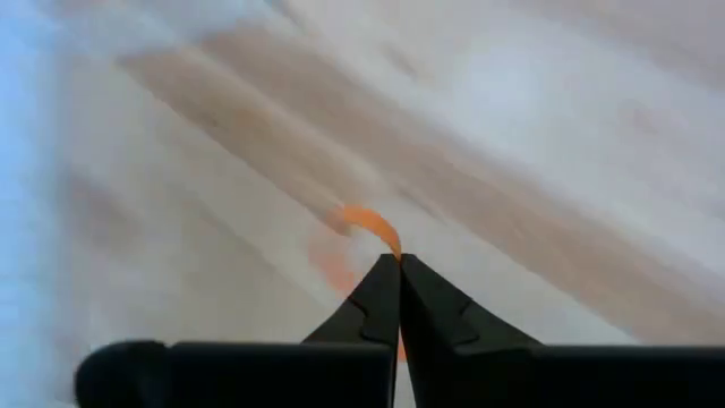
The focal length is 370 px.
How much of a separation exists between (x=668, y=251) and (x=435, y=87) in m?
0.13

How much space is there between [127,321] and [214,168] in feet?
0.45

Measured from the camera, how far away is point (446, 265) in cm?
19.1

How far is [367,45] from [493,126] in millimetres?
83

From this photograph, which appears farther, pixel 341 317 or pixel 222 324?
pixel 222 324

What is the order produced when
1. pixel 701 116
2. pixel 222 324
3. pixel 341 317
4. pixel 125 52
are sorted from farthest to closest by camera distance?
pixel 125 52
pixel 222 324
pixel 701 116
pixel 341 317

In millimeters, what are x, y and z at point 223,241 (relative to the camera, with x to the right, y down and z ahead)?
(-91, 24, 240)

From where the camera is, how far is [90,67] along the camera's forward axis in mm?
279

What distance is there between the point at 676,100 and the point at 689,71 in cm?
1.2

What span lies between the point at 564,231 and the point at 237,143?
19.4cm

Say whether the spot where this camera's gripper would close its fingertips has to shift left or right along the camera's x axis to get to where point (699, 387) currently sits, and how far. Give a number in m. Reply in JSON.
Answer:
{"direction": "right", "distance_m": 0.021}

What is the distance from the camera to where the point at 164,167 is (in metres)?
0.26

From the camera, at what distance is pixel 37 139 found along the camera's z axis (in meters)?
0.30

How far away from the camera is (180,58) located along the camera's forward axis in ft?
0.82

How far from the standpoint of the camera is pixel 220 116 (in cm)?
24.0

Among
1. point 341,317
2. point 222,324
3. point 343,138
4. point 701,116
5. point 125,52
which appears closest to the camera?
point 341,317

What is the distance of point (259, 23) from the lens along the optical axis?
0.749 feet

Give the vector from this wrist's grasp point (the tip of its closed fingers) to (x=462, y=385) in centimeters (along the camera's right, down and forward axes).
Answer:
(0.4, 0.8, -5.5)

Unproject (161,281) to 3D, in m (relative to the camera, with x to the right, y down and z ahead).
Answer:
(-0.142, 0.054, 0.258)

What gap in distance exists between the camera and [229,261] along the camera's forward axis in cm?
23.8

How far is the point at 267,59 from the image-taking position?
227 mm

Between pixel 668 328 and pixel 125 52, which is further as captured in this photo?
pixel 125 52

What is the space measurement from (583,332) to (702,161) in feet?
0.29

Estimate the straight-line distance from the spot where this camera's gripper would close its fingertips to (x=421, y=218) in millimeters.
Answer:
90

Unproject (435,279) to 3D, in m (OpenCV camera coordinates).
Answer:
(0.017, 0.017, 0.085)

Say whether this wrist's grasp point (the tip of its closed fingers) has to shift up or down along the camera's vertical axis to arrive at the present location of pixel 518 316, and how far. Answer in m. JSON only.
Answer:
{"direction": "down", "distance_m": 0.036}

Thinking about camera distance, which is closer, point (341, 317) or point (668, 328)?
point (341, 317)
